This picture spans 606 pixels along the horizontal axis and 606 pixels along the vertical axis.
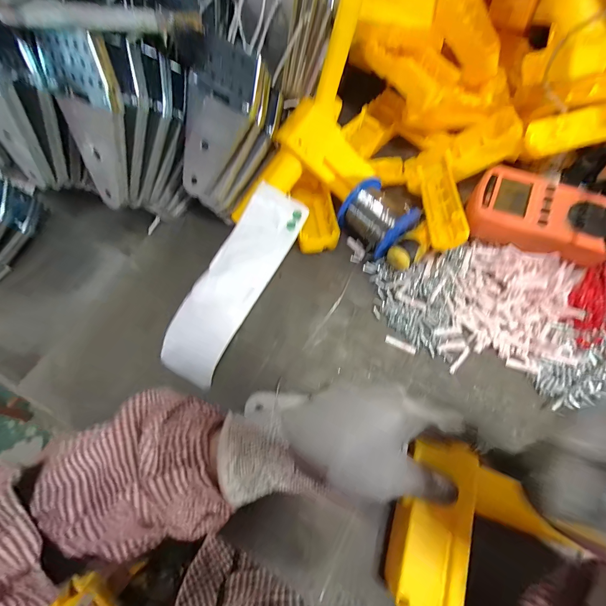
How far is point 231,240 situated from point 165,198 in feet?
0.328

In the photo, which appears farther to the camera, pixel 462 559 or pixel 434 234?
pixel 434 234

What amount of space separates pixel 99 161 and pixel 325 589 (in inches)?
16.39

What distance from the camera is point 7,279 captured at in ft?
1.214

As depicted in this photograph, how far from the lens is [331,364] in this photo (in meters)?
0.315

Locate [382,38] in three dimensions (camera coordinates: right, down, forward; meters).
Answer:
(0.088, -0.291, 0.342)

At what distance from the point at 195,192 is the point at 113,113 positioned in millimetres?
98

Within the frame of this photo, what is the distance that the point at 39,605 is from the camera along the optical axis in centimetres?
20.3

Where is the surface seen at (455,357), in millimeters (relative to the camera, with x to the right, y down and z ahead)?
(151, 54, 306)

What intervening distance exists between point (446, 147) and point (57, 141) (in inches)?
16.38

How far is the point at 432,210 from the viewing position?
335mm

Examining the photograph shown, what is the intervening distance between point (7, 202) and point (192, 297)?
0.252m

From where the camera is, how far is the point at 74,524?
18.8 centimetres

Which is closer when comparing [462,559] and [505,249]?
[462,559]

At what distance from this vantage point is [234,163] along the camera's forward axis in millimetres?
319

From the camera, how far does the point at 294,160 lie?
13.21 inches

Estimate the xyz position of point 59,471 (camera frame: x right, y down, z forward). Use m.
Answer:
(-0.158, 0.109, 0.202)

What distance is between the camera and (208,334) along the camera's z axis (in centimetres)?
30.5

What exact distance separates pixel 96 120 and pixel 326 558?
0.413m

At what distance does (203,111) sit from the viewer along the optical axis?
299mm

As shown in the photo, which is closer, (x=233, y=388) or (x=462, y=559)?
(x=462, y=559)
